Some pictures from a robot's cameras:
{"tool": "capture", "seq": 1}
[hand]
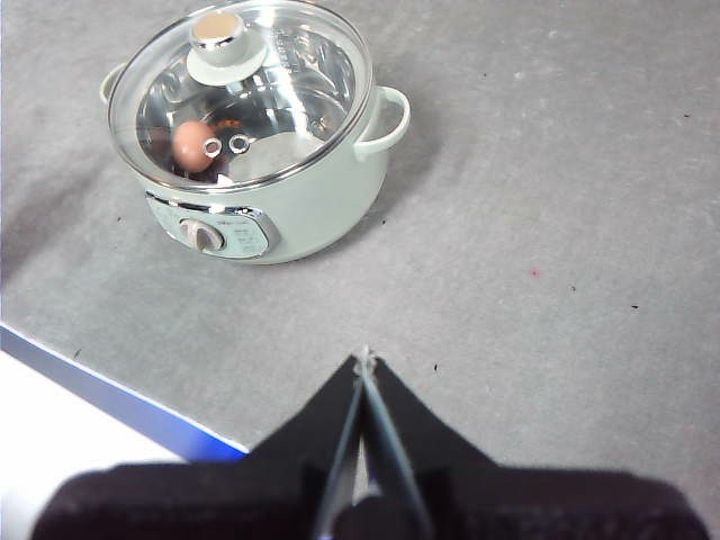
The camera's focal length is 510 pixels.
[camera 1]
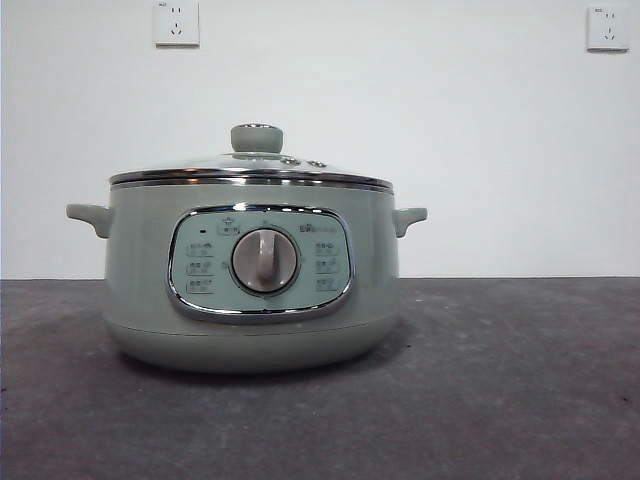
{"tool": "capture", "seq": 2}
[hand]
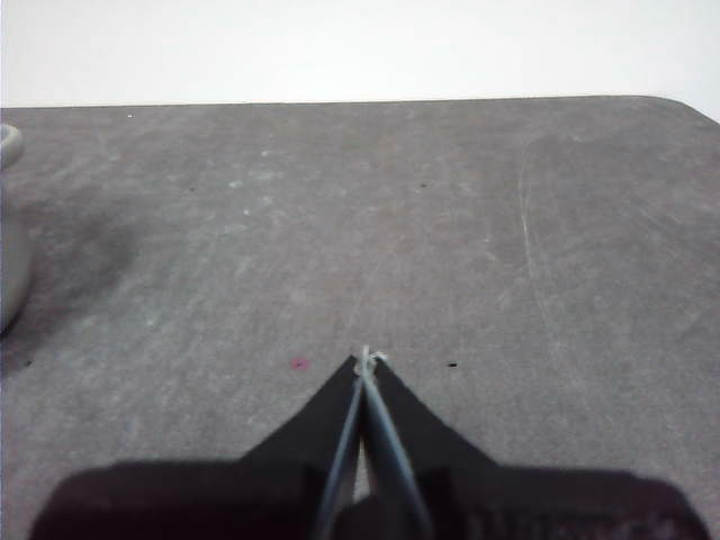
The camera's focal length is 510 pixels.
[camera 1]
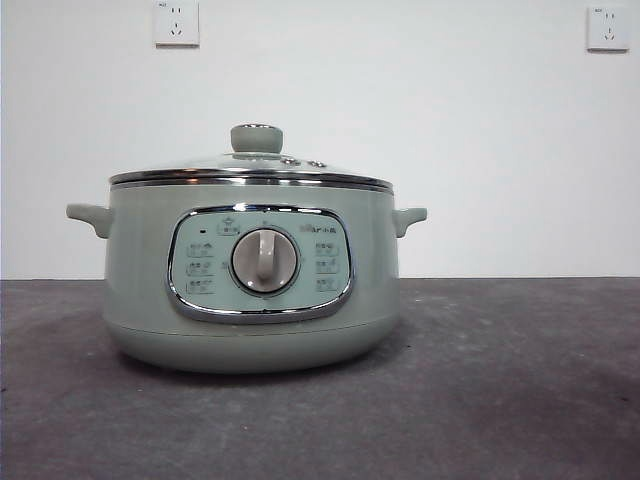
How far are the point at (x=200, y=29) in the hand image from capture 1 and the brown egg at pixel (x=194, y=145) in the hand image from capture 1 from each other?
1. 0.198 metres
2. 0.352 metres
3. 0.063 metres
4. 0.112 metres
4
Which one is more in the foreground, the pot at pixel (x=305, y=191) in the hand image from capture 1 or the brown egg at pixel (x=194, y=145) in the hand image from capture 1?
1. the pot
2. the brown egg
1
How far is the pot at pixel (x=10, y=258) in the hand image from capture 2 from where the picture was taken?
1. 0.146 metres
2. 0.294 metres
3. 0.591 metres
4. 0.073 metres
2
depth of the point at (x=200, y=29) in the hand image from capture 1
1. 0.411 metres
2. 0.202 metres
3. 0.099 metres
1
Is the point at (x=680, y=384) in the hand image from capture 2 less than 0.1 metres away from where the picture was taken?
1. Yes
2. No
2
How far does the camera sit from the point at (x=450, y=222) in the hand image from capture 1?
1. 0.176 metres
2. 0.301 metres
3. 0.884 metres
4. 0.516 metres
4
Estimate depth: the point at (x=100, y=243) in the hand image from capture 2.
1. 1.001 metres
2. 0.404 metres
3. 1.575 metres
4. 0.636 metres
2
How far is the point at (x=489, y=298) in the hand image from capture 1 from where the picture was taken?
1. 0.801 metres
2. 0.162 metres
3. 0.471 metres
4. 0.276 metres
3
